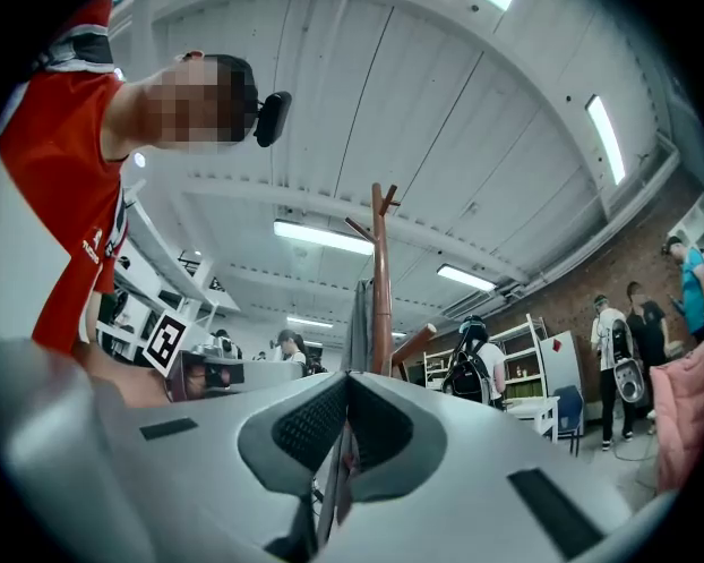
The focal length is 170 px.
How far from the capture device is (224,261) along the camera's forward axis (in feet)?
9.61

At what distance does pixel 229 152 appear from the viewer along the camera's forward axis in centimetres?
130.3

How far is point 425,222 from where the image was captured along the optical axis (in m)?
1.98

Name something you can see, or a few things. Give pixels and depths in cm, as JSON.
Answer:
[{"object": "pole", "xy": [380, 287], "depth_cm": 33.4}]

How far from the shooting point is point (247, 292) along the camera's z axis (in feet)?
12.41

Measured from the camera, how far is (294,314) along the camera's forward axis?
4.37 meters

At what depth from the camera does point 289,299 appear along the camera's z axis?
12.715ft

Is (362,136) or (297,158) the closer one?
(362,136)

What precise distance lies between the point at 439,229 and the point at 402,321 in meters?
2.85

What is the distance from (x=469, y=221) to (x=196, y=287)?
3.42 meters

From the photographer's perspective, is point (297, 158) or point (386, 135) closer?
point (386, 135)

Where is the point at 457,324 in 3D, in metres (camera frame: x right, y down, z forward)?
(2.746, 1.117, 3.970)

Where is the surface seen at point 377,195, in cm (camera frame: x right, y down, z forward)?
(8.4, -28.3, 52.5)

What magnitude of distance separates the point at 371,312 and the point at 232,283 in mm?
4210

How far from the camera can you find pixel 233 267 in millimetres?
3039

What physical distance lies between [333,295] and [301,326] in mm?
1690

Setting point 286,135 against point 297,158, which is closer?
point 286,135

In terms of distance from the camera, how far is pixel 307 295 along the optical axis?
3612mm
